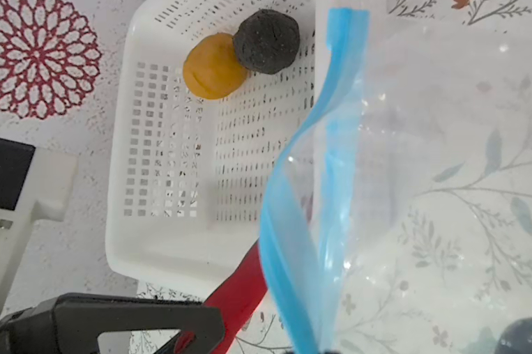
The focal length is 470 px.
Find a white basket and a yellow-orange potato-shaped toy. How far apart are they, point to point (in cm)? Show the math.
White basket: pixel (195, 155), depth: about 56.6 cm
Yellow-orange potato-shaped toy: pixel (214, 74), depth: about 48.3 cm
Difference across the image: about 9.5 cm
Depth difference = 56.6 - 48.3 = 8.3 cm
Total distance = sqrt(difference across the image^2 + depth difference^2) = sqrt(9.5^2 + 8.3^2) = 12.6 cm
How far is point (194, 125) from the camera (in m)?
0.57
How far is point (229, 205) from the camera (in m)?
0.51
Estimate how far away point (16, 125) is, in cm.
64.5
